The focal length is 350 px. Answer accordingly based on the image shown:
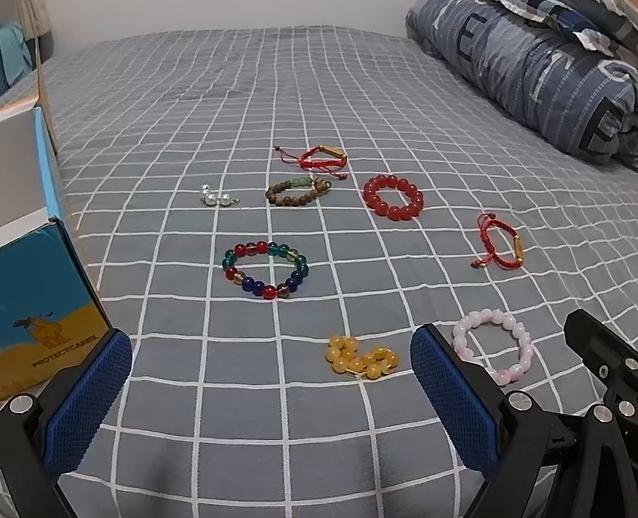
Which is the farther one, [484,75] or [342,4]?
[342,4]

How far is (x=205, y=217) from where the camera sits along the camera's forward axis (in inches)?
12.37

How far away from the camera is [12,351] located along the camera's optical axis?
5.63 inches

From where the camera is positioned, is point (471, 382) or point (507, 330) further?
point (507, 330)

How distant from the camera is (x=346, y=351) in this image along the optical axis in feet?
0.738

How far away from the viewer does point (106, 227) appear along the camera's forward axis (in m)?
0.291

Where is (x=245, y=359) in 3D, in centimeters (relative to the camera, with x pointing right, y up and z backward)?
(-4.6, -6.5, -21.3)

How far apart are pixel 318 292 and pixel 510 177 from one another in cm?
36.6

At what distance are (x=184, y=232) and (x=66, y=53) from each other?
126.0cm

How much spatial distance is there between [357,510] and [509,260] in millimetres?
271

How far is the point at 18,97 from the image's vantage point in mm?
636

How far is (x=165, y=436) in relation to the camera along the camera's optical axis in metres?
0.164

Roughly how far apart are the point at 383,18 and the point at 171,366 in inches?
52.79

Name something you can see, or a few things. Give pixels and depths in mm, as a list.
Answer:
- bed [273,94]: 657 mm

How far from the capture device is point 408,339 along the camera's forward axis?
23.8 cm

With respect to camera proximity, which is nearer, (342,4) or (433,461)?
(433,461)

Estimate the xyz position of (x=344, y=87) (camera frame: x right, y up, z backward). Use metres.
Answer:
(0.069, 0.394, -0.731)

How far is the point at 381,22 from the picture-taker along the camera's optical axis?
3.506 feet
